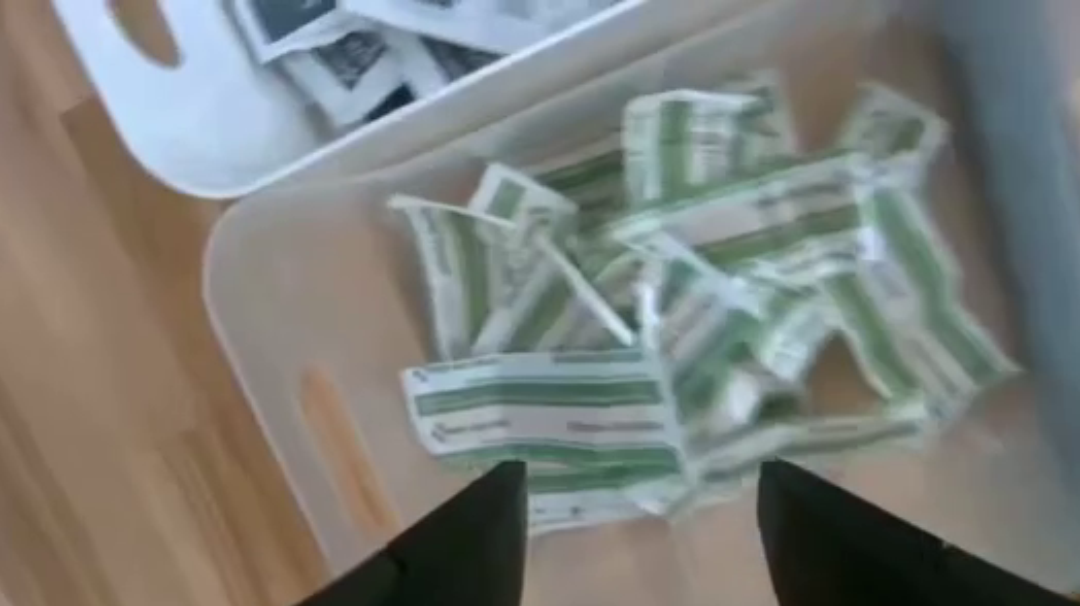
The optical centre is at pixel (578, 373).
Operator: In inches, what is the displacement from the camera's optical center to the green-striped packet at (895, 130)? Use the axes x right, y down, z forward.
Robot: [3.2, -2.5, 7.0]
